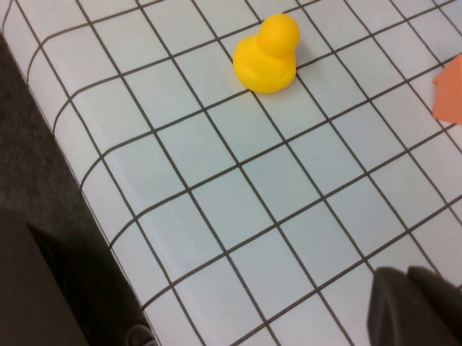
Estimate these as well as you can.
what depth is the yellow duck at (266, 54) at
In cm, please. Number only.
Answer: 30.6
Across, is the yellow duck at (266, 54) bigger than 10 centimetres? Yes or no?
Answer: No
